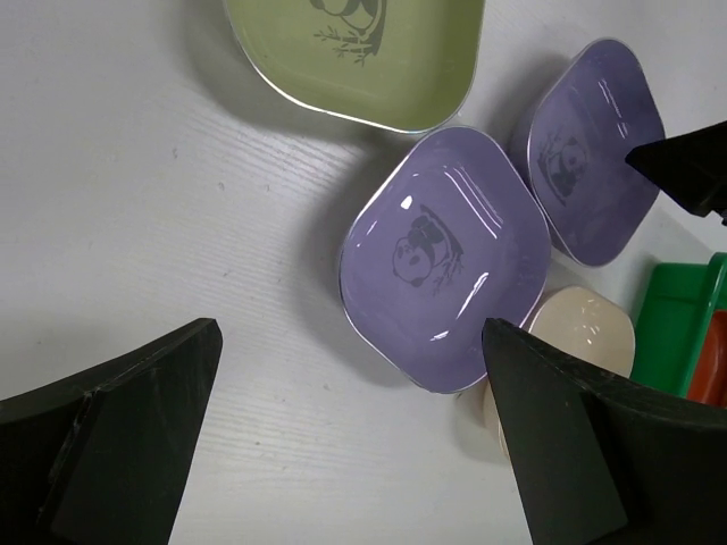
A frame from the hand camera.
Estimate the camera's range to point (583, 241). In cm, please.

35.5

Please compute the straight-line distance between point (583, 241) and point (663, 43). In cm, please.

20.6

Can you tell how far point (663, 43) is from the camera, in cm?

39.3

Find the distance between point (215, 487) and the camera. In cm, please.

24.7

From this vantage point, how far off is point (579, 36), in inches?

13.3

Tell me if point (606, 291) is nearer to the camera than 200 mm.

Nope.

